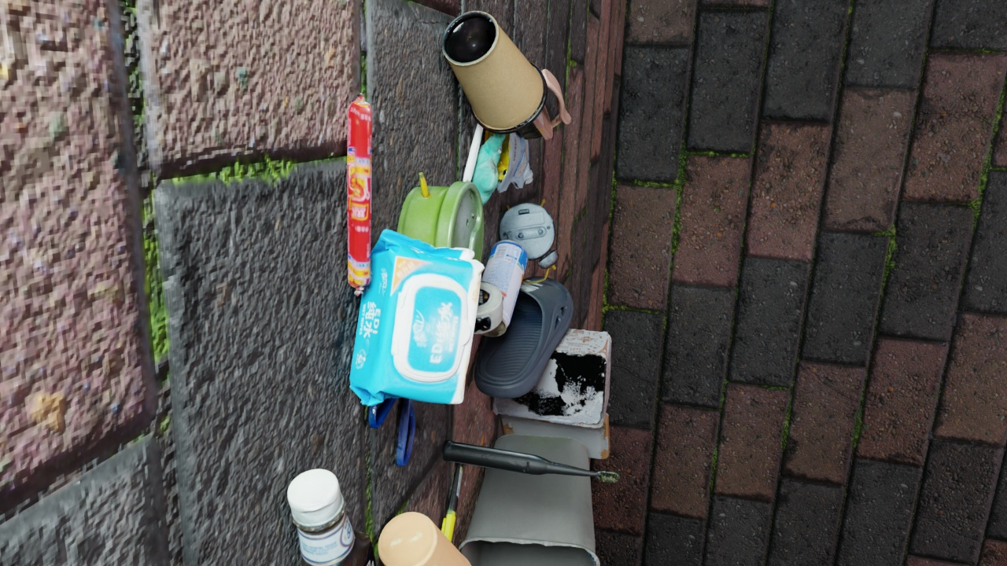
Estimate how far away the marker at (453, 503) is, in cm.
92.0
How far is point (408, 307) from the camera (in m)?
0.562
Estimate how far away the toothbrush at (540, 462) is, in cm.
86.3
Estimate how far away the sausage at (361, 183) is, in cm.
55.2
